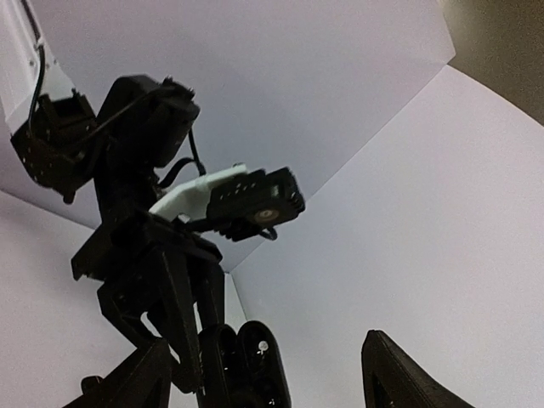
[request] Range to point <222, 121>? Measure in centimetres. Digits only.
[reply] 57.9
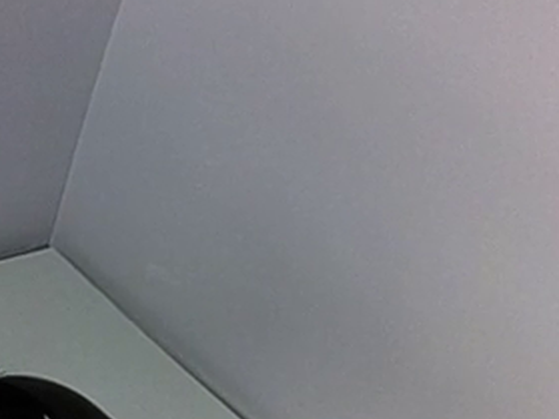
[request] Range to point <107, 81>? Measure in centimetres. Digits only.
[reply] 73.6
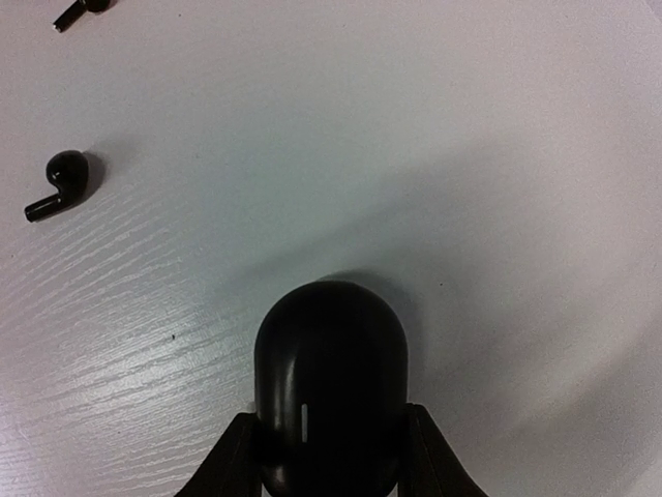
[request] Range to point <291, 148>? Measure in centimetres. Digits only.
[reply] 10.9
